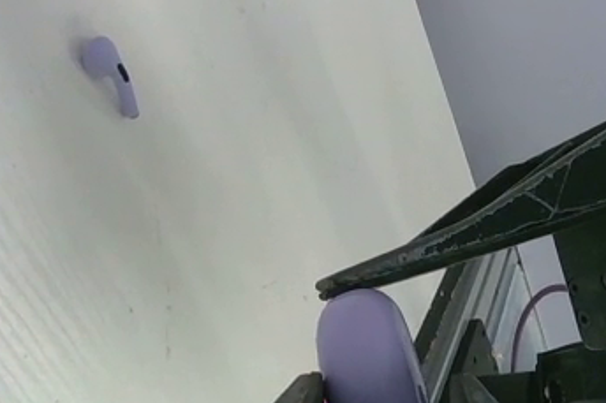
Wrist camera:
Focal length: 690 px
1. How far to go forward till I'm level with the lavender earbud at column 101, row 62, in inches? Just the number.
6.2
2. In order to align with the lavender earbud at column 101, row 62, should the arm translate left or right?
left
